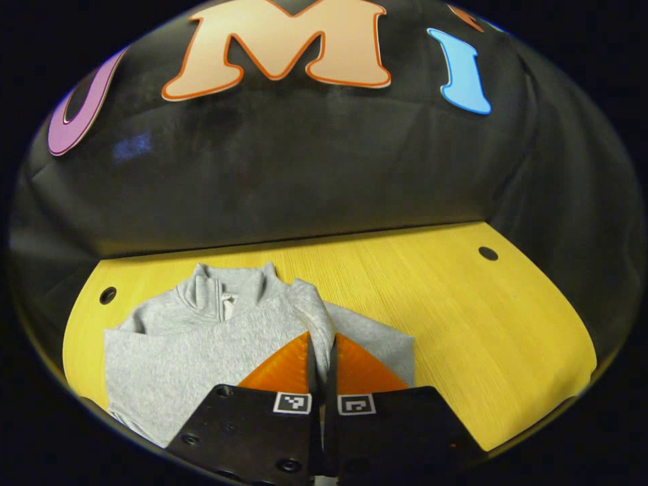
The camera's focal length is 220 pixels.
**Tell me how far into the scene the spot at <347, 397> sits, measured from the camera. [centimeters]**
I'd estimate 6.4 centimeters.

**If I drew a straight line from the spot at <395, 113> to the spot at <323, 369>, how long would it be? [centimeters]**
Close to 38.7 centimeters.

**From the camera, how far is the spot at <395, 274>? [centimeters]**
That's 35.0 centimeters.

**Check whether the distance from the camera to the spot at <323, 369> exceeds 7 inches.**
no

